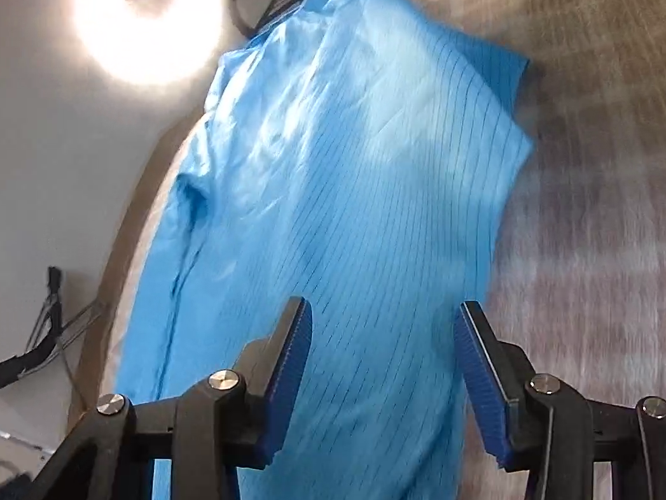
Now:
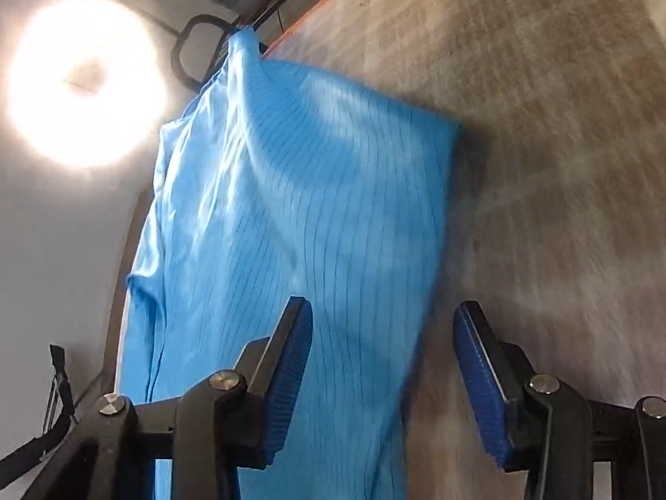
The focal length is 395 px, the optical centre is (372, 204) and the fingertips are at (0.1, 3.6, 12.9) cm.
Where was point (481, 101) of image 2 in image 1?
[550, 47]
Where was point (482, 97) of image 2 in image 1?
[550, 44]
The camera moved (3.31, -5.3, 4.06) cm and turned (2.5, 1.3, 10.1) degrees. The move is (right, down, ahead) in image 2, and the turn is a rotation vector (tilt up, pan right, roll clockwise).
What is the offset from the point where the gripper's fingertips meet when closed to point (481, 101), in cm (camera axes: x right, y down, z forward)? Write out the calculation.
In image 1: (550, 47)
Lens distortion: too large to triangulate
Estimated depth: about 16.3 cm
Right of the camera: about 4.8 cm
Down from the camera: about -4.5 cm
From the fingertips = (right, down, depth) - fingertips = (4.8, -4.5, 16.3) - (0.1, 3.6, 12.9) = (4.7, -8.1, 3.4) cm
Would closing now pinch that exact spot? no
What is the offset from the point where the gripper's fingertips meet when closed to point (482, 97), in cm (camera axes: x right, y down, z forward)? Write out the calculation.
In image 1: (550, 44)
Lens distortion: too large to triangulate
Estimated depth: about 16.4 cm
Right of the camera: about 4.8 cm
Down from the camera: about -4.7 cm
From the fingertips = (right, down, depth) - fingertips = (4.8, -4.7, 16.4) - (0.1, 3.6, 12.9) = (4.7, -8.3, 3.5) cm
Would closing now pinch that exact spot? no
